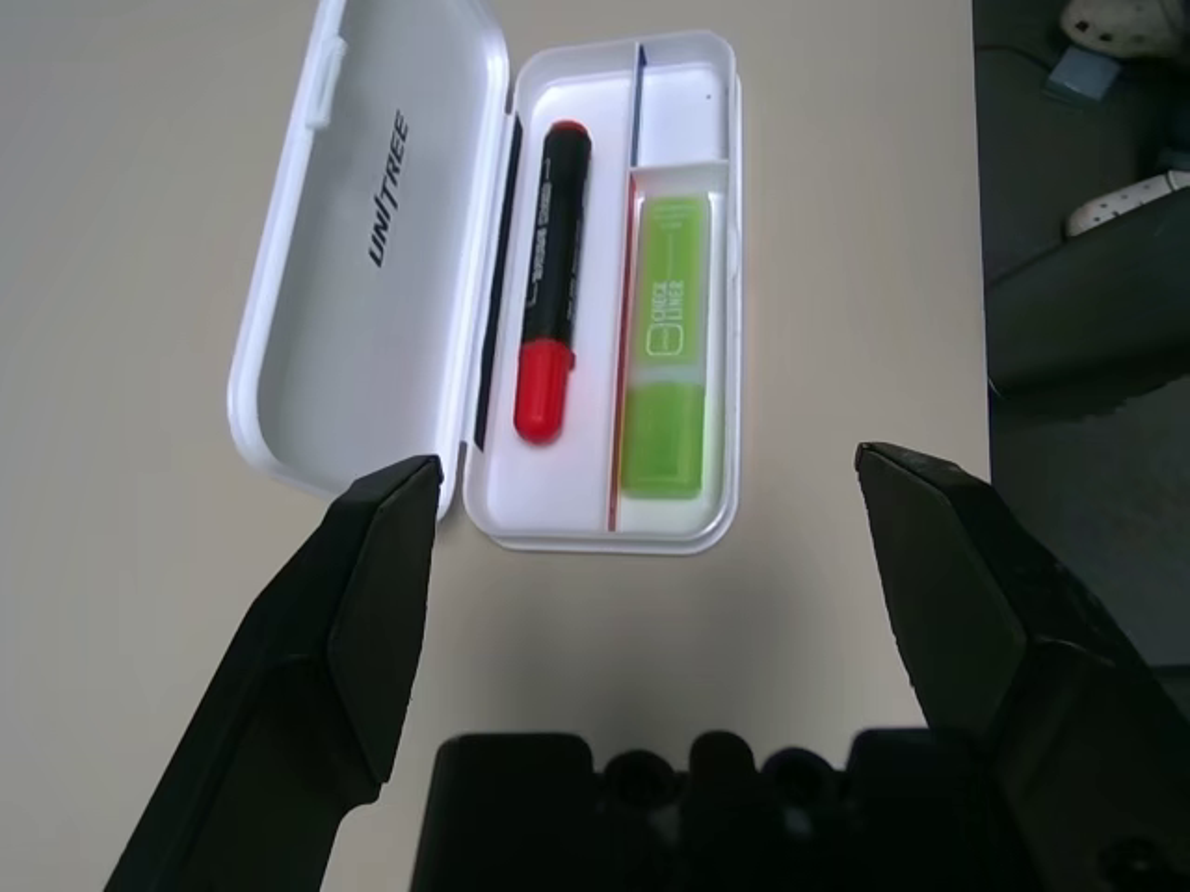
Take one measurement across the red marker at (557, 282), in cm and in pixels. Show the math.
Actual span ≈ 1.7 cm
Edges: (528, 280), (576, 284)
Span in pixels = √((576 − 528)² + (284 − 280)²) = 48 px
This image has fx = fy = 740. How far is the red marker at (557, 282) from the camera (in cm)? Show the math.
Distance = focal length × actual span ÷ span in pixels = 740 × 1.7 ÷ 48 = 26.2 cm
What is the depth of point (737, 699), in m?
0.212
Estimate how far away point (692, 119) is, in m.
0.281
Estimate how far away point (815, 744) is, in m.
0.204
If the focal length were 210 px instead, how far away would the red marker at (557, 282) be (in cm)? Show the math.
Distance = focal length × actual span ÷ span in pixels = 210 × 1.7 ÷ 48 = 7.4 cm
